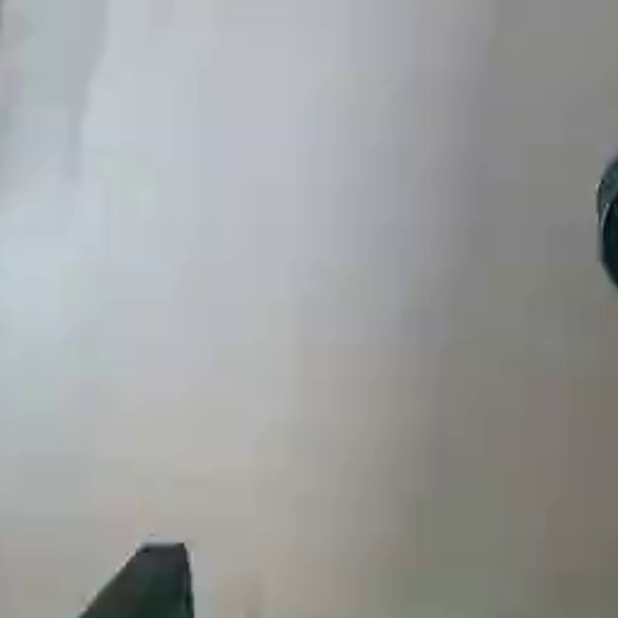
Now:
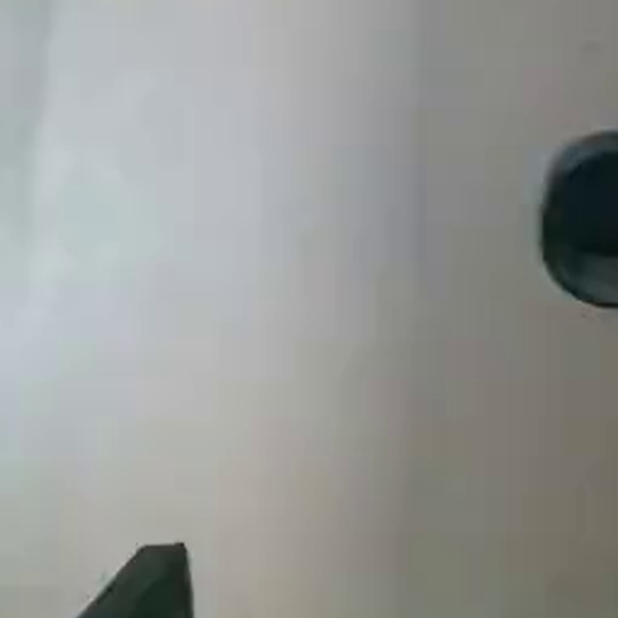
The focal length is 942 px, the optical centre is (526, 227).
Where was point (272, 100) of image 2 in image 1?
[334, 71]
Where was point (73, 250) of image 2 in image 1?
[115, 203]
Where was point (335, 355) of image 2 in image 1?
[371, 332]
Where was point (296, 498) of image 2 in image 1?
[316, 470]
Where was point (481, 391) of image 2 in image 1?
[513, 381]
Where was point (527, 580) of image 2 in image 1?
[538, 571]
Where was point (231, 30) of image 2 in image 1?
out of view
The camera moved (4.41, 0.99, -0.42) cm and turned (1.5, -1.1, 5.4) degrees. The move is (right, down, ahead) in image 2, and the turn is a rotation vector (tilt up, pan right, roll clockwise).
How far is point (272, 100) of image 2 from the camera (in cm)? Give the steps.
In image 1: (334, 71)
Lens distortion: small
Without the rotation = (334, 71) rotated by (-1.5, 1.1, -5.4) degrees = (341, 114)
Parallax in x = 341 − 272 = 69 px
Pixels from centre = 341 − 526 = -185 px
Depth = (focal length × move right − pixels from centre × move ahead) / parallax = (942 × 4.41 − (-185) × (-0.42)) / 69 = (4154.22 − 77.7) / 69 = 4076.52 / 69 = 59.1 cm
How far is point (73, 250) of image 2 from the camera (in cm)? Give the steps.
In image 1: (115, 203)
Lens distortion: small
Without the rotation = (115, 203) rotated by (-1.5, 1.1, -5.4) degrees = (137, 265)
Parallax in x = 137 − 73 = 64 px
Pixels from centre = 137 − 526 = -389 px
Depth = (focal length × move right − pixels from centre × move ahead) / parallax = (942 × 4.41 − (-389) × (-0.42)) / 64 = (4154.22 − 163.38) / 64 = 3990.84 / 64 = 62.4 cm
